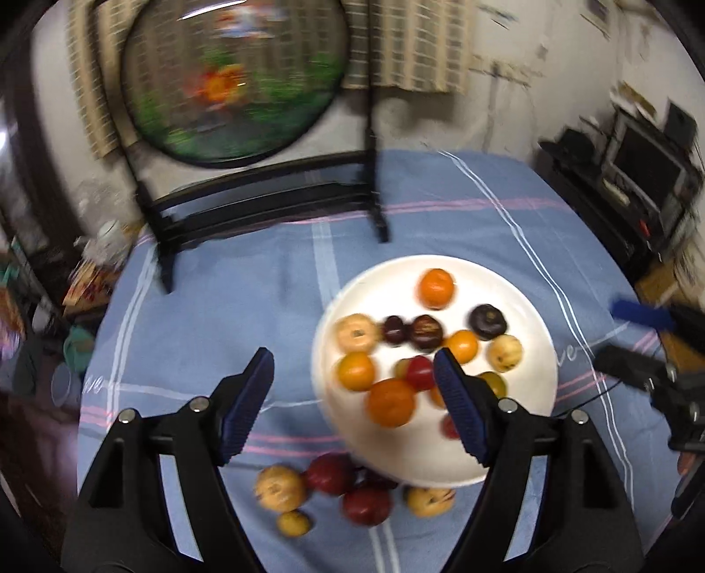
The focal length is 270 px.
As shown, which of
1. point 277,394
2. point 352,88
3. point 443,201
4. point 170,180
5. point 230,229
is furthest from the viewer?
point 170,180

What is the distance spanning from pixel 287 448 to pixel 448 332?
0.676 feet

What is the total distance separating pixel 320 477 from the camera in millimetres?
174

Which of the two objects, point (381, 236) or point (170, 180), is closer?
point (381, 236)

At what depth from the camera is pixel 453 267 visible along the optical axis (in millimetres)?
315

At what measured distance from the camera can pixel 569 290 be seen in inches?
11.82

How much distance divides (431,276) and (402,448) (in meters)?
0.179

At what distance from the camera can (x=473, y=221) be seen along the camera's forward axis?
0.393m

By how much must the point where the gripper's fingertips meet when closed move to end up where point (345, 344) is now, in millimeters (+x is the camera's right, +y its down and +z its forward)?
(-6, 26, 119)

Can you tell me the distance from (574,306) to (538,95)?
3.690 ft

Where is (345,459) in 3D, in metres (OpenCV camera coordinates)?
(-0.006, 0.158, 0.199)

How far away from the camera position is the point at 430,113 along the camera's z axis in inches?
34.76

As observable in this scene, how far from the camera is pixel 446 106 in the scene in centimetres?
85.8

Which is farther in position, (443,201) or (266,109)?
(443,201)

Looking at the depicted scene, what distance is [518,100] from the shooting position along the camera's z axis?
812 mm

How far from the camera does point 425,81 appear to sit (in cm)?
65.8

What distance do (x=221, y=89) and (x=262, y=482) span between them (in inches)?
15.96

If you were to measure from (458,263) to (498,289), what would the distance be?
0.199ft

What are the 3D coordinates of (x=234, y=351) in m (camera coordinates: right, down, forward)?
(-0.131, 0.080, 0.274)

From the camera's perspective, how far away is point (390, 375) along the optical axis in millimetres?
253

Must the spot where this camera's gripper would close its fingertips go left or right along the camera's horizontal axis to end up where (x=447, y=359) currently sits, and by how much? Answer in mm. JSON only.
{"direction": "right", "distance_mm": 39}

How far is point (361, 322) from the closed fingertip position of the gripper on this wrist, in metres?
0.127

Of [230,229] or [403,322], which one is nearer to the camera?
[403,322]

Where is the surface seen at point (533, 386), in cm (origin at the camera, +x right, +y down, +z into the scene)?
(19.2, 11.3, 22.3)

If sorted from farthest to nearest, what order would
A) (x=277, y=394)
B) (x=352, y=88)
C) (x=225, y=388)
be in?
(x=352, y=88) → (x=277, y=394) → (x=225, y=388)

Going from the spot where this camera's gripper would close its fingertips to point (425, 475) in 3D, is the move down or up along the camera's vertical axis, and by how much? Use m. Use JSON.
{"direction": "down", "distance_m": 0.126}

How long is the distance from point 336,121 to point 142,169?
834mm
